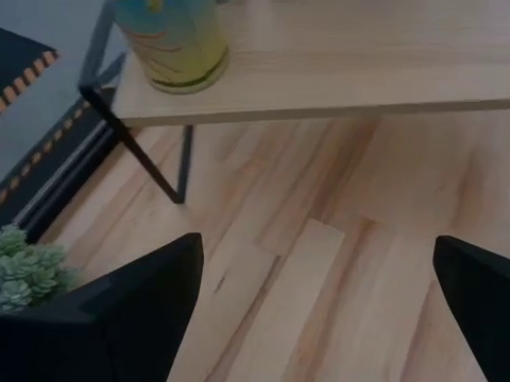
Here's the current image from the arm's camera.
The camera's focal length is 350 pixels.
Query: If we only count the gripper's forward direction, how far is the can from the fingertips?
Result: 132 millimeters
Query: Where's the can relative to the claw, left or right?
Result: left
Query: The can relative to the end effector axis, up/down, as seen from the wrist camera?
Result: up 80 millimeters
